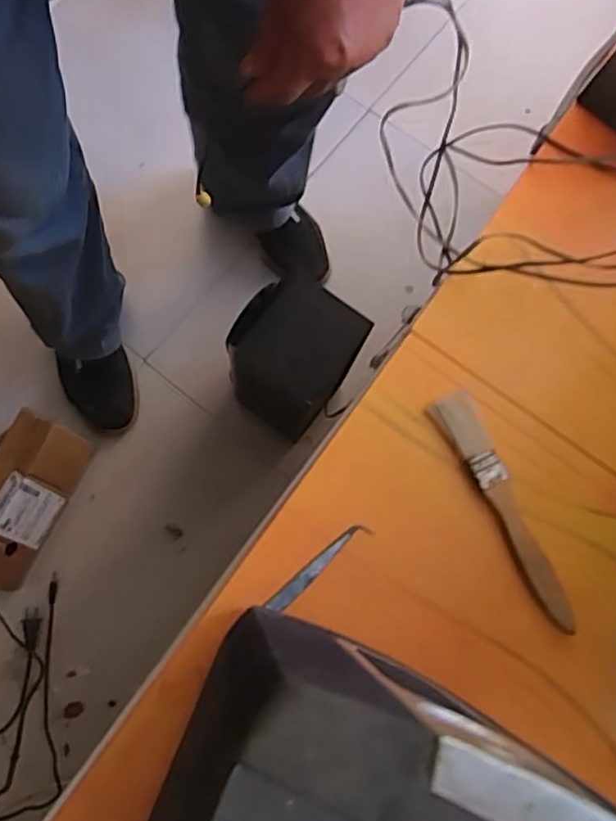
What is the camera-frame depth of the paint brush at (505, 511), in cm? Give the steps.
Edges: (441, 396), (575, 630)
Physical size across the line of sight ≈ 16.9 cm
Size in the image = √((575 − 441)² + (630 − 396)²) = 270 px
Focal length ≈ 650 px
Distance = focal length × physical size ÷ size in the image = 650 × 16.9 ÷ 270 = 40.7 cm
